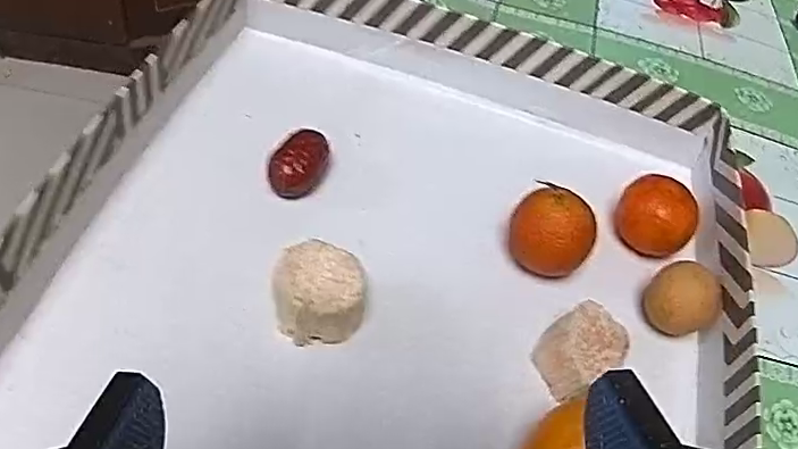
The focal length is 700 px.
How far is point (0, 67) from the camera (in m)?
1.531
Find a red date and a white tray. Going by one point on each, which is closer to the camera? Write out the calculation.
Red date: at (300, 164), depth ≈ 24.3 cm
White tray: at (487, 42), depth ≈ 28.8 cm
Depths: 24.3 < 28.8
Answer: red date
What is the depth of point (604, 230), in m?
0.259
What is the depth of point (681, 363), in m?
0.219
